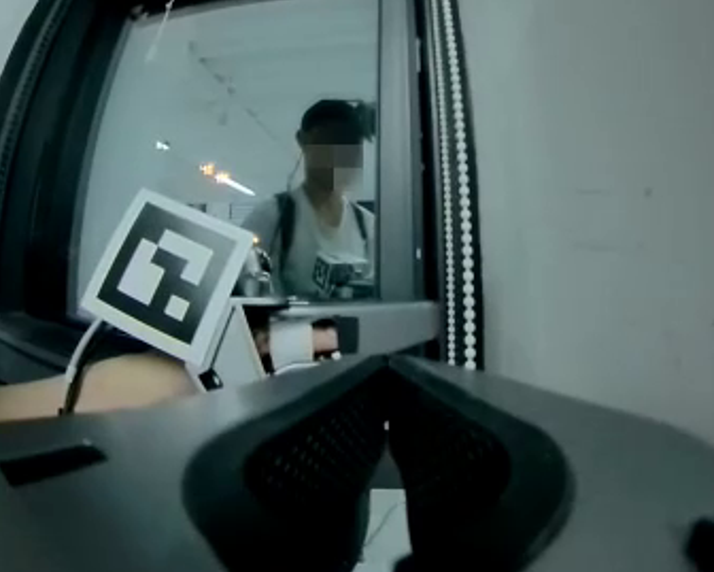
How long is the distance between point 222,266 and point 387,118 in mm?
222

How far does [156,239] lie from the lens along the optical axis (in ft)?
0.470

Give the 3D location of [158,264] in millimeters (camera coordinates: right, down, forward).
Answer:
(-93, -6, 142)

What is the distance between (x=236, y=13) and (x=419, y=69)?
532 mm

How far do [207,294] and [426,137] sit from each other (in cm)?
23.8

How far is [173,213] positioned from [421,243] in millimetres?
201

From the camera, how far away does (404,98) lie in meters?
0.275

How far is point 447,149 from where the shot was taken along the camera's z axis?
0.235 metres

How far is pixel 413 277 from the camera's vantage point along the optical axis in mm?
283

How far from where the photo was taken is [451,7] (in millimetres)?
225

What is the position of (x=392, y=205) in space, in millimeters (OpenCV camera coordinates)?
(32, -72, 284)

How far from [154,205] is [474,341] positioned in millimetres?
227

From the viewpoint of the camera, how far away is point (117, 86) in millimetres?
537

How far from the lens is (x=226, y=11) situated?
0.505 metres

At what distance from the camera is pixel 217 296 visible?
14.4cm

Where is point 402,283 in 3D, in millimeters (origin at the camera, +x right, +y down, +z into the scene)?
(40, -1, 286)

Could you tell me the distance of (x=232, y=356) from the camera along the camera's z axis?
5.70 inches

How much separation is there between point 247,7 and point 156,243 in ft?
2.229
